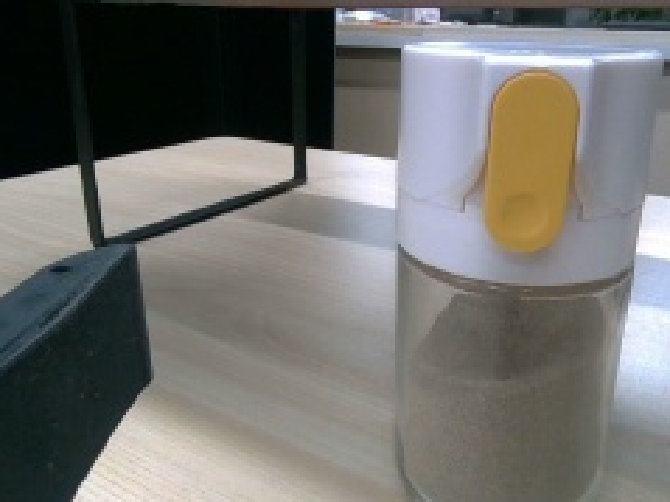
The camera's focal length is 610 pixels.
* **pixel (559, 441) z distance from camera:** 18.5 cm
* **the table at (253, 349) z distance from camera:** 31.8 cm
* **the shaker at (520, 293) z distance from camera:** 16.5 cm
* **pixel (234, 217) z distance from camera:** 52.0 cm
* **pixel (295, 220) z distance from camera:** 51.4 cm
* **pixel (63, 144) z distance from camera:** 145.9 cm
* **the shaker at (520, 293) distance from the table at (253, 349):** 18.3 cm
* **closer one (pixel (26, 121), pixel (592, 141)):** pixel (592, 141)
